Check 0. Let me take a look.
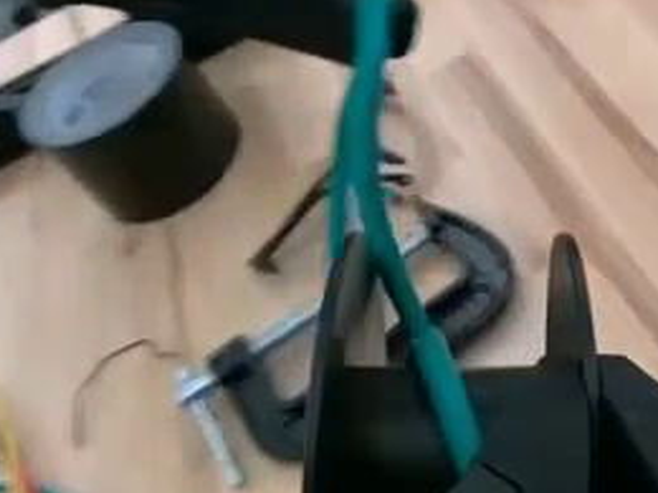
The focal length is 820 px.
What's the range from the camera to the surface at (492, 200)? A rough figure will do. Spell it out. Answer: Seventeen inches.
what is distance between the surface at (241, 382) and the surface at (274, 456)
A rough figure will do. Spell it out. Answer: Two inches.
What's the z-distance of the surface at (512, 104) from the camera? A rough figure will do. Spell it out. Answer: Nineteen inches.
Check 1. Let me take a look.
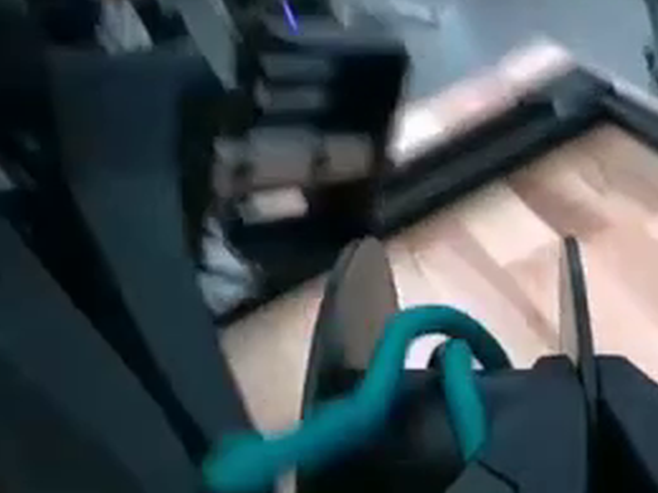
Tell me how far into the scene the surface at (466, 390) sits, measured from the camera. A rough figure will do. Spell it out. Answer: Four inches.
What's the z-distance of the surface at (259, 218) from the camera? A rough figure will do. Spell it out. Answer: Eight inches.
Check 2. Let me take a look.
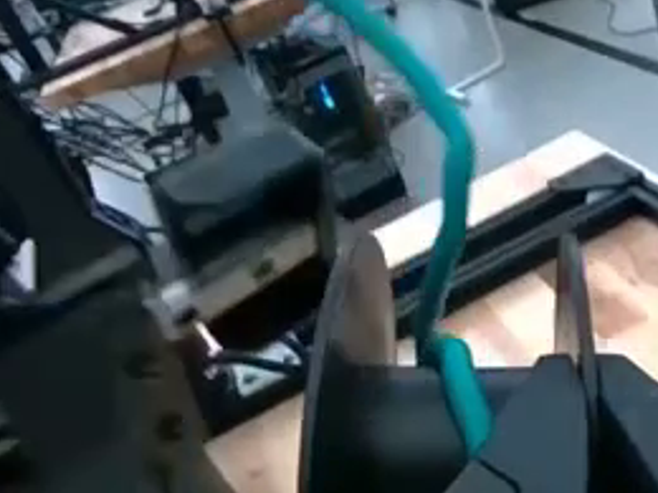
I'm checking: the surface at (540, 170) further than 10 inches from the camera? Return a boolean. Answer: True
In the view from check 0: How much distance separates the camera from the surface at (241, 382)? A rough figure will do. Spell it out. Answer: Sixteen inches.
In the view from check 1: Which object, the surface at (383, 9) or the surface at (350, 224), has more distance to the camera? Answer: The surface at (383, 9).
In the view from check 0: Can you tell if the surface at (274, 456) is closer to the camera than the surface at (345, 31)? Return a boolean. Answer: False
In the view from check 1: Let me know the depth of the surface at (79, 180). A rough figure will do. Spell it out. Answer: Five inches.
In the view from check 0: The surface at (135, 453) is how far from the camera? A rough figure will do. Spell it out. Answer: Seventeen inches.
